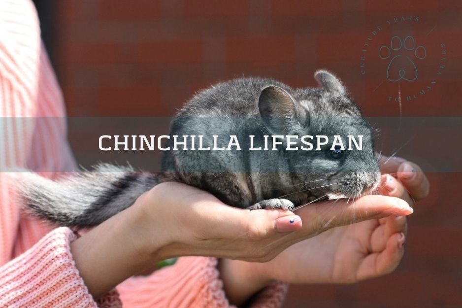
**Distance of point [127, 180] relative to the grey chinchilla at [232, 166]? Round it.**
10 cm.

**Check if point [5, 141] is closer to camera than the grey chinchilla at [232, 166]. (yes/no)**
No.

**What distance is there between point [80, 246] and point [5, 204]? Round it.**
9 cm.

**camera to point [5, 204] distance pls
Round it.**
70 cm.

**Camera distance of point [127, 180]? Round it.**
68 cm.

**i need the depth for point [80, 246]
Round it.**
64 cm.

